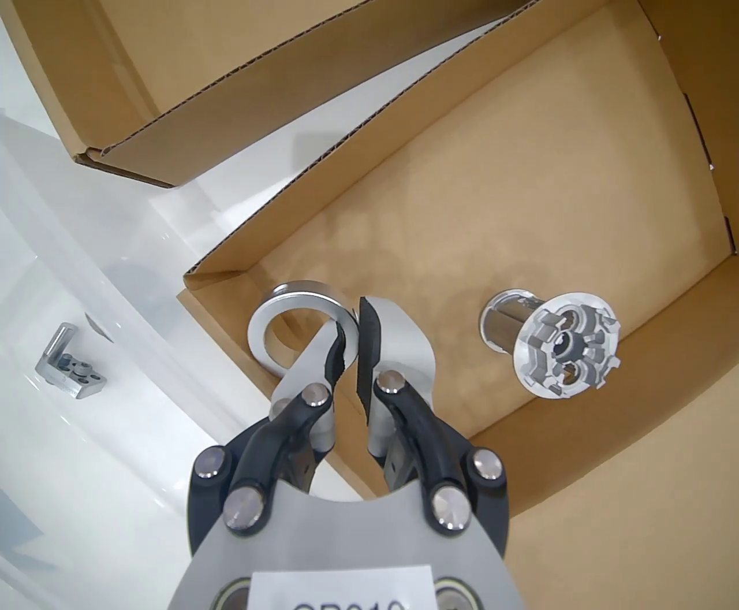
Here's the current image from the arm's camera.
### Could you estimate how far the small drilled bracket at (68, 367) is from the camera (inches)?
7.1

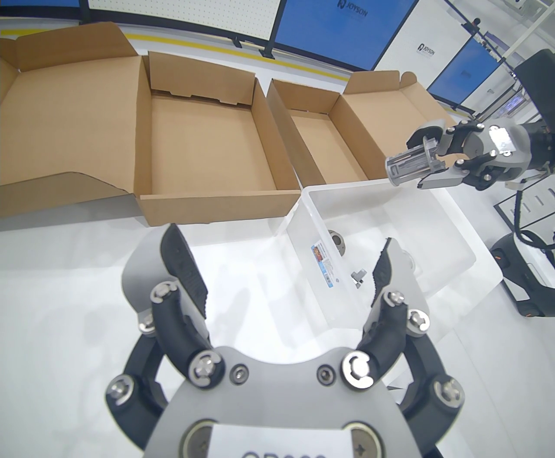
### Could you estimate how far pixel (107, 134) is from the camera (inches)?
10.0

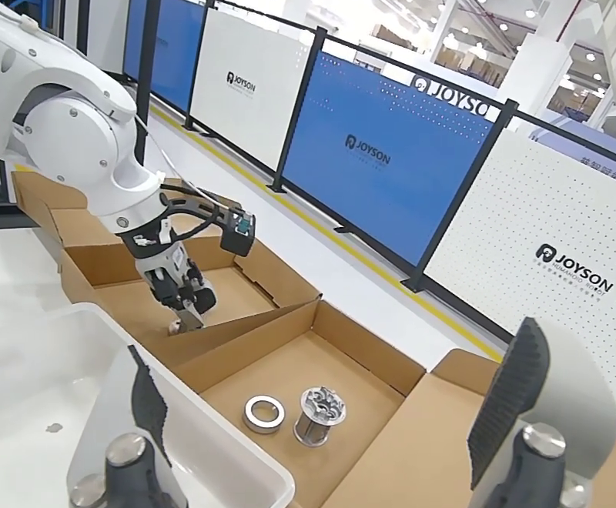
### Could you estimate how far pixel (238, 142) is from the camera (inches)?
119.0

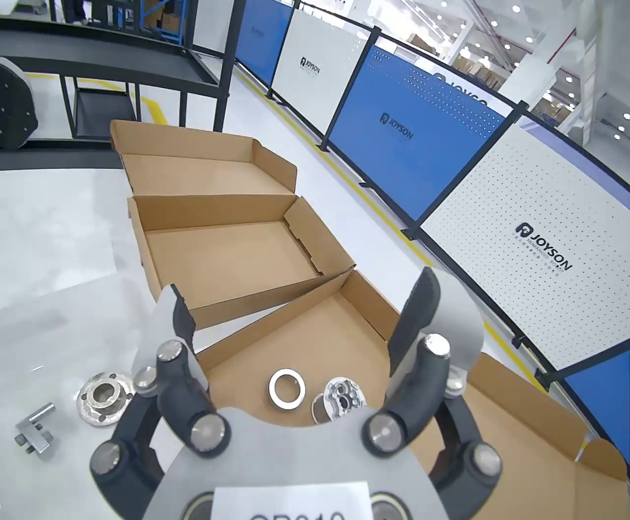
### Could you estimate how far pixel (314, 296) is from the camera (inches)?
15.1

